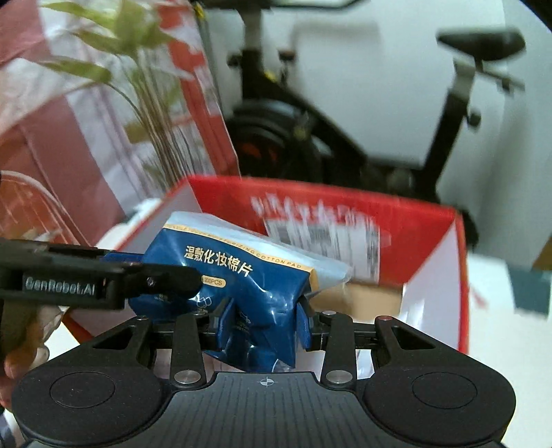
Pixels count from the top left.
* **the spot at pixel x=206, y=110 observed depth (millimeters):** 644
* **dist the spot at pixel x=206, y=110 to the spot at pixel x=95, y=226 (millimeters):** 429
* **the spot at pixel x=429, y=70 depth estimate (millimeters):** 591
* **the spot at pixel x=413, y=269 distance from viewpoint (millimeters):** 239
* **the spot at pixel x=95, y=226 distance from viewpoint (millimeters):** 470
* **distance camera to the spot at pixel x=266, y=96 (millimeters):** 707
